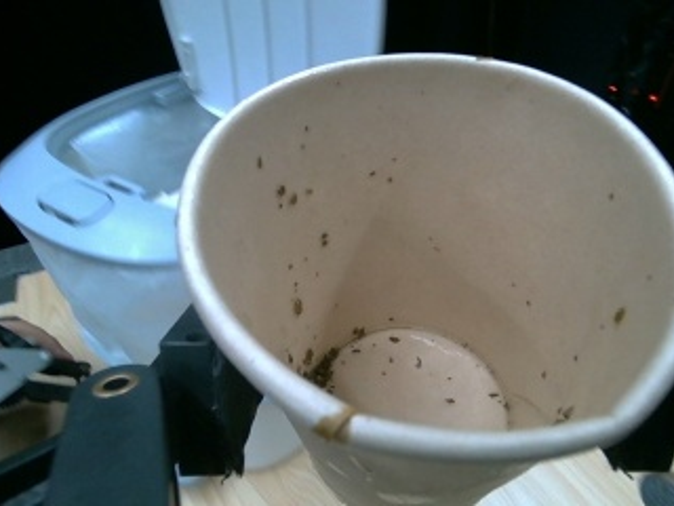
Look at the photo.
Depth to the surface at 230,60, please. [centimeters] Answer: about 32.0 cm
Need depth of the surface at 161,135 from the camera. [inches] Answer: about 13.7 in
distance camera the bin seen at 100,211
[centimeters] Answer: about 21.6 cm
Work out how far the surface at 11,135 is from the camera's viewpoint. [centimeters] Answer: about 81.9 cm
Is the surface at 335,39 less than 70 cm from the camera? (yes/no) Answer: yes
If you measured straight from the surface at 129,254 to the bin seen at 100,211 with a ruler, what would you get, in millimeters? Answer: about 33 mm
